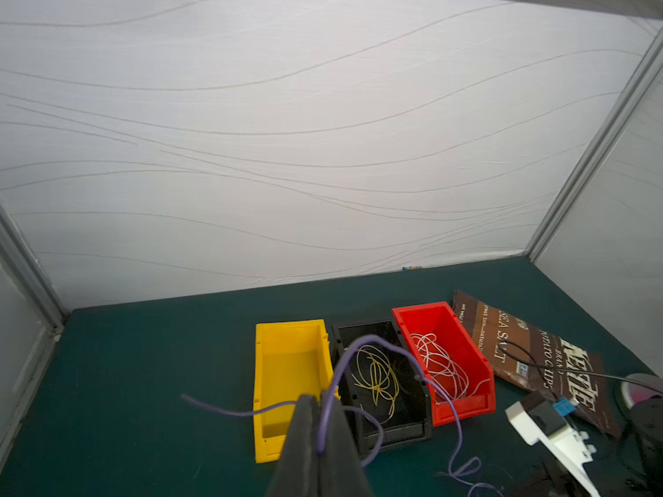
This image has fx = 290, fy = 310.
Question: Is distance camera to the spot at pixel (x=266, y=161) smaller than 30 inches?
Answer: Yes

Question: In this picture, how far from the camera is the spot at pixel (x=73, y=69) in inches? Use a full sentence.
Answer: The depth of the spot at pixel (x=73, y=69) is 14.5 inches.

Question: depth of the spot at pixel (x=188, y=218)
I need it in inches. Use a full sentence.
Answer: Along the camera's viewing axis, the spot at pixel (x=188, y=218) is 21.4 inches out.

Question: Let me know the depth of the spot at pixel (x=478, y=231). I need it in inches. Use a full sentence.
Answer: In camera coordinates, the spot at pixel (x=478, y=231) has a depth of 31.7 inches.

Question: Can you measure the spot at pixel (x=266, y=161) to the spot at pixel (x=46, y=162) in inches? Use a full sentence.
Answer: The Euclidean distance from the spot at pixel (x=266, y=161) to the spot at pixel (x=46, y=162) measures 12.8 inches.

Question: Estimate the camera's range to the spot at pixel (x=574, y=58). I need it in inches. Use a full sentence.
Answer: From where the picture was taken, the spot at pixel (x=574, y=58) is about 22.5 inches away.

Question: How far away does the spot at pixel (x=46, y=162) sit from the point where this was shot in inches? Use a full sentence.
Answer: The spot at pixel (x=46, y=162) is at a depth of 16.6 inches.

